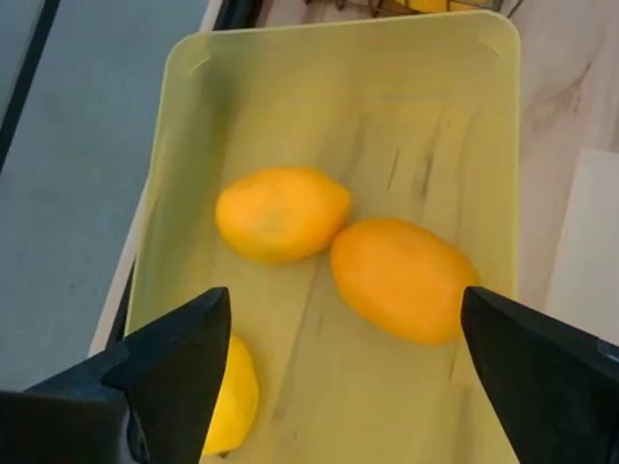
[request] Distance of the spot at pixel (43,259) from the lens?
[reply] It's roughly 53.7 inches from the lens.
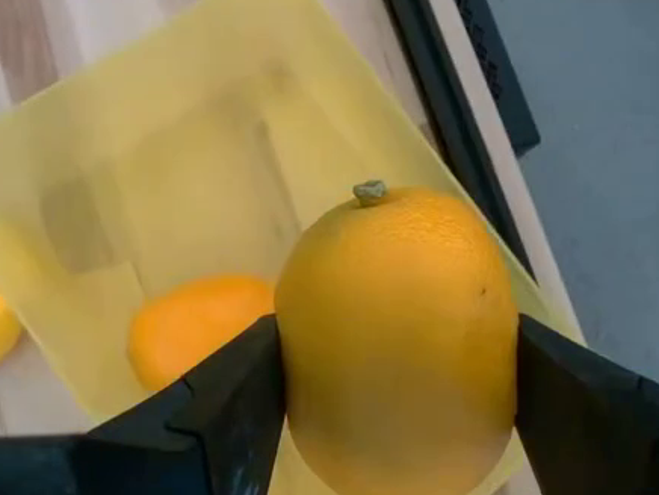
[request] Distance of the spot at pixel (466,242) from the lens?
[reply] It's roughly 3.6 inches from the lens.
